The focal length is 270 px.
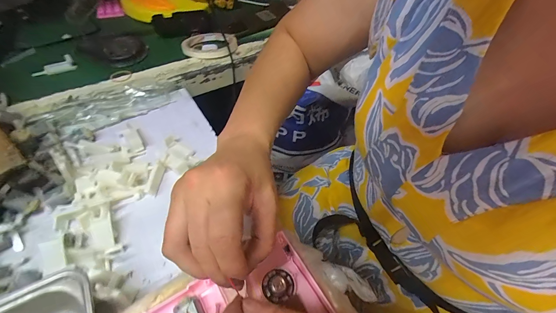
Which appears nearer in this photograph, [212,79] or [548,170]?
[548,170]

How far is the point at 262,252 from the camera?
0.198 metres

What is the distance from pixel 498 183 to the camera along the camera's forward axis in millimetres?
166

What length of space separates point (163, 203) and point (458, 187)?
29.4 cm

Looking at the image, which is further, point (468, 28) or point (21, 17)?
point (21, 17)

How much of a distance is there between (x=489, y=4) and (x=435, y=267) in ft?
0.765

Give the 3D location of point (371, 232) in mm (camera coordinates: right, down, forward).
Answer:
(122, 100, 348)

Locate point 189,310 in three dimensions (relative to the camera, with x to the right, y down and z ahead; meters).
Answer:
(-0.070, 0.122, 0.211)

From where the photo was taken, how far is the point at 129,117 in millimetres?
390

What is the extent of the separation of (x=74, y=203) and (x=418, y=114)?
1.165ft

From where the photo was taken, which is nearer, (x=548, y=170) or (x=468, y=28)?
(x=548, y=170)

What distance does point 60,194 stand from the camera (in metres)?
0.292

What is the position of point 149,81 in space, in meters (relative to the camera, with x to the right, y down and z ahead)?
(-0.201, -0.117, 0.415)

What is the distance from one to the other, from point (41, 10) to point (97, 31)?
150 mm

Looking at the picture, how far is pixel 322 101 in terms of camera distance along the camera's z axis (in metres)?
0.688

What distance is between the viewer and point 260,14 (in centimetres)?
59.6

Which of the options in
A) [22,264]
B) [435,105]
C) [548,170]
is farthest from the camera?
[22,264]

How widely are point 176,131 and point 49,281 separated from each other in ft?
0.714

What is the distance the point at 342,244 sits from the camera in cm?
36.9

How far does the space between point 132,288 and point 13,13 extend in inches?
24.66

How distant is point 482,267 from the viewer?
18.5 cm

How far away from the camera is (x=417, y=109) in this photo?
8.05 inches

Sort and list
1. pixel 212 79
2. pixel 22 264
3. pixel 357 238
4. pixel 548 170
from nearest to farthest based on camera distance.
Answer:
pixel 548 170 < pixel 22 264 < pixel 357 238 < pixel 212 79
